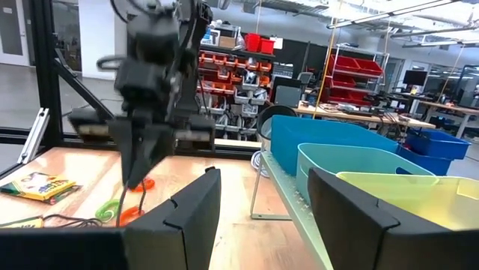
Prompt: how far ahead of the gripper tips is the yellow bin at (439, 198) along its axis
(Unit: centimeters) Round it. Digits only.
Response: 14

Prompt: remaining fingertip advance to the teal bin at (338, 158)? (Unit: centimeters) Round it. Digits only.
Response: 22

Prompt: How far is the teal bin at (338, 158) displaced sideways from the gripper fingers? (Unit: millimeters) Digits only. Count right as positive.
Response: +133

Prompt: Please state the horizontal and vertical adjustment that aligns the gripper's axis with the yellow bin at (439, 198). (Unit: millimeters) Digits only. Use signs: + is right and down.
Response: +218, +108

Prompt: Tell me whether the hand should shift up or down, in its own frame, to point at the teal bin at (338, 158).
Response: down

